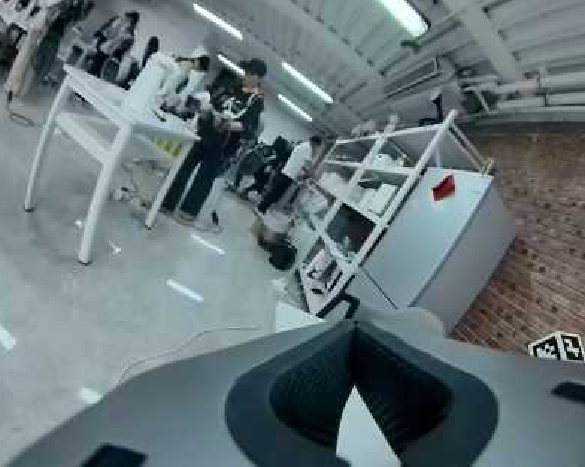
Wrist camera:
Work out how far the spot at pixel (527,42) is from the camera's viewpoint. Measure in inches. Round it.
31 in

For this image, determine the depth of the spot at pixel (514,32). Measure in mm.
824 mm

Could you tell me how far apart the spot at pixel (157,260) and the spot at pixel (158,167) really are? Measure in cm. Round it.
199 cm

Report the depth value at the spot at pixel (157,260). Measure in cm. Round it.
156 cm

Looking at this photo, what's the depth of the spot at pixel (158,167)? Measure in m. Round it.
2.99 m

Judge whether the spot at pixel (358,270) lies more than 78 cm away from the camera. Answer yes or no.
yes

